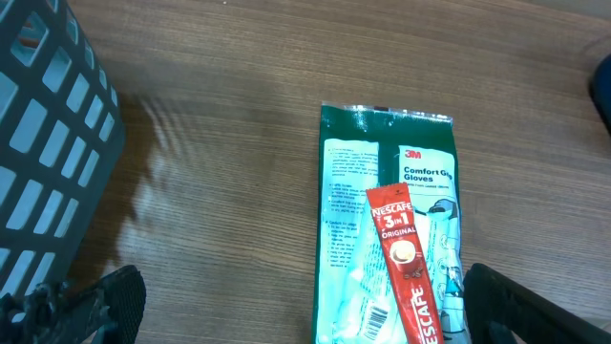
The side offset from the fingertips to the red-orange plastic packet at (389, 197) works out to 2.5 in right.
Looking down the gripper's axis, the fingertips are behind the red-orange plastic packet by 5.3 in.
